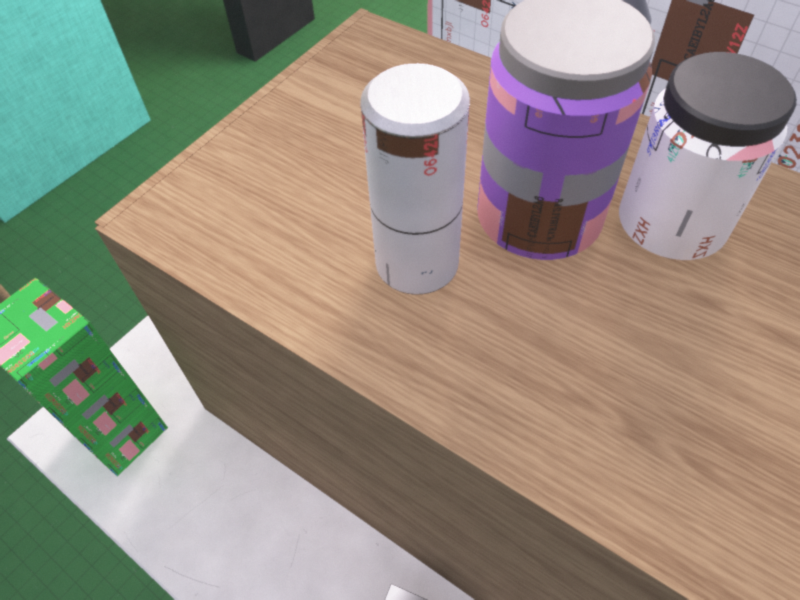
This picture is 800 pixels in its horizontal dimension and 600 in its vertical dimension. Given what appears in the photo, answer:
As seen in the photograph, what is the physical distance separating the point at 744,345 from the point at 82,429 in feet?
1.685

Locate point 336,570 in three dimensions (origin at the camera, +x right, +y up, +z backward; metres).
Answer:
(-0.056, -0.240, -0.590)

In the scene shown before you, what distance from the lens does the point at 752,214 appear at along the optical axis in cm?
44.6

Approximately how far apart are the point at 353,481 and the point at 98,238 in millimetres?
1626

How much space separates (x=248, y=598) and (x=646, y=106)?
0.709 m

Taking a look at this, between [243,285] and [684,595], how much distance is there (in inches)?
11.73

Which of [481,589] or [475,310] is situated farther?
[481,589]

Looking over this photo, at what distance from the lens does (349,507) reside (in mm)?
608

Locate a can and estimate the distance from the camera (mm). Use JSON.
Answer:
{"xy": [416, 173], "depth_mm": 328}

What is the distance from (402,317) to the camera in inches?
16.01

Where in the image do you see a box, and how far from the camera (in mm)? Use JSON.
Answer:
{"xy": [75, 376], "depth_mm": 532}

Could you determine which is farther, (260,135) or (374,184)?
(260,135)

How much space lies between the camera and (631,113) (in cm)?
34.1

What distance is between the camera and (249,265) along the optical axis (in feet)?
1.423

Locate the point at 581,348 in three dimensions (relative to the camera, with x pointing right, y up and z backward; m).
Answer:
(0.106, -0.028, -0.390)

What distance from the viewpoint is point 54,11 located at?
1757 mm

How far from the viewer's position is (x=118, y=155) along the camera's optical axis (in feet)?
6.874

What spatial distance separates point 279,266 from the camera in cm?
43.2

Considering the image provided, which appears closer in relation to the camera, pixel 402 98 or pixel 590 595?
pixel 402 98
